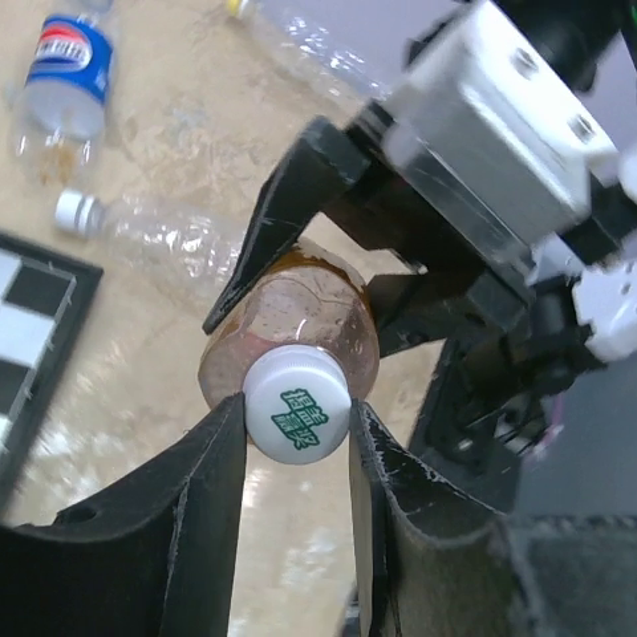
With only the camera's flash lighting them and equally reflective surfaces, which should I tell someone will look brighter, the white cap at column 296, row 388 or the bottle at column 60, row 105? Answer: the white cap
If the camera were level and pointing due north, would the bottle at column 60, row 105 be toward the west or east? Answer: west
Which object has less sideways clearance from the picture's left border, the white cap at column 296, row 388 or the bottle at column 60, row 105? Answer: the bottle
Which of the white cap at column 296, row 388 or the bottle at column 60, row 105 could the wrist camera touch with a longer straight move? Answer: the bottle
